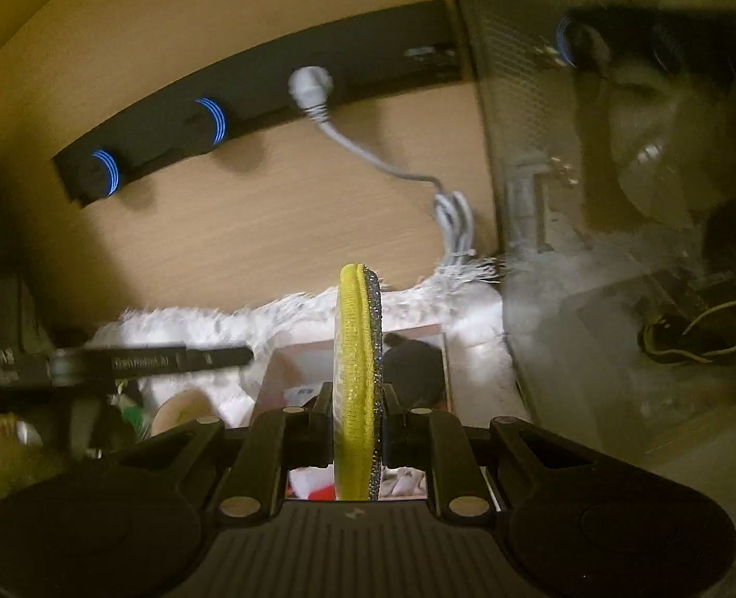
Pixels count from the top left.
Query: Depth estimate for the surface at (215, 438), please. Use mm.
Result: about 79mm
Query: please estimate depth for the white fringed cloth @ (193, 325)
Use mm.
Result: about 461mm
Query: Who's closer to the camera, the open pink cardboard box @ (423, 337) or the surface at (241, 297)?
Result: the open pink cardboard box @ (423, 337)
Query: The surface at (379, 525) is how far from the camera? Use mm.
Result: about 53mm
